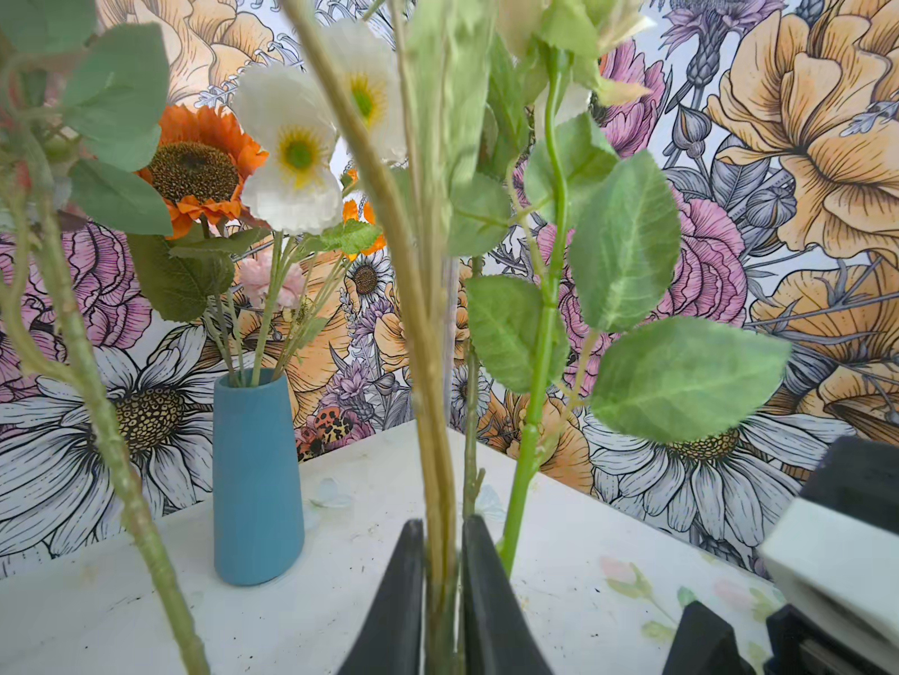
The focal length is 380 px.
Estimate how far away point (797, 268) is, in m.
0.489
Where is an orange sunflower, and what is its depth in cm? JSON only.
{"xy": [205, 160], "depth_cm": 25.1}
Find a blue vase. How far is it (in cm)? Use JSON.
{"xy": [254, 465], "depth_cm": 40.2}
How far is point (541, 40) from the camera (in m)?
0.127
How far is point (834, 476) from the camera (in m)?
0.107
